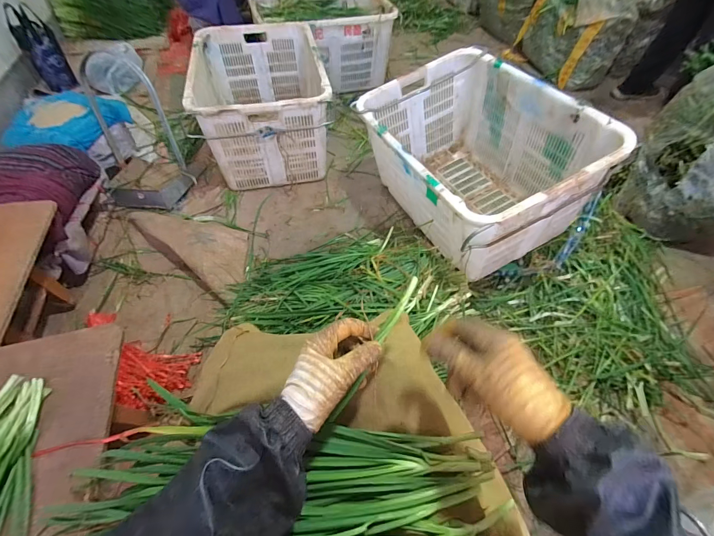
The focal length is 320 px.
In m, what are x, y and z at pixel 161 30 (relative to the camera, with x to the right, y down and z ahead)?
(-1.288, -1.563, 2.112)

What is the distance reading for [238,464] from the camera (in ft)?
0.882

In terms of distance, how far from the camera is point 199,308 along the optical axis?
38.34 inches

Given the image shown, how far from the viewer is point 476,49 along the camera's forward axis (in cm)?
107.4

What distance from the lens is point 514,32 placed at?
204.0 centimetres

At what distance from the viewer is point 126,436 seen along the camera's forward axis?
0.451 m

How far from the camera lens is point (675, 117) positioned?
1.024 metres

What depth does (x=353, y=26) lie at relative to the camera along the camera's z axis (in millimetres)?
1488

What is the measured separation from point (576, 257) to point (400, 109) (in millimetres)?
768

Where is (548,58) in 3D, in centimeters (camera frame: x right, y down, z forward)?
(106.7, -116.9, 178.8)

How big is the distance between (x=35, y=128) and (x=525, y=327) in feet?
5.516

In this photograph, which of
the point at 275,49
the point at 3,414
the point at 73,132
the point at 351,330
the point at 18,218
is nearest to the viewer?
the point at 351,330

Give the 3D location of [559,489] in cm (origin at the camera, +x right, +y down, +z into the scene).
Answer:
(15.1, 16.5, 23.9)

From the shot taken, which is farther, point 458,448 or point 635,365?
point 635,365

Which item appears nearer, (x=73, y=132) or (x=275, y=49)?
(x=73, y=132)

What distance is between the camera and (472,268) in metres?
0.948

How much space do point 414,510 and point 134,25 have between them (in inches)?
116.24

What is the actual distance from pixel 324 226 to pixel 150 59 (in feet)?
6.218

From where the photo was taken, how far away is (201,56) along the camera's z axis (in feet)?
4.075

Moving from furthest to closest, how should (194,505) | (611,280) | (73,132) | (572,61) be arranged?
(572,61) → (73,132) → (611,280) → (194,505)

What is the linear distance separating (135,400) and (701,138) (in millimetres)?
1672

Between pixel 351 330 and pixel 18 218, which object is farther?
pixel 18 218

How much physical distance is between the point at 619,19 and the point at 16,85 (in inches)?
118.87
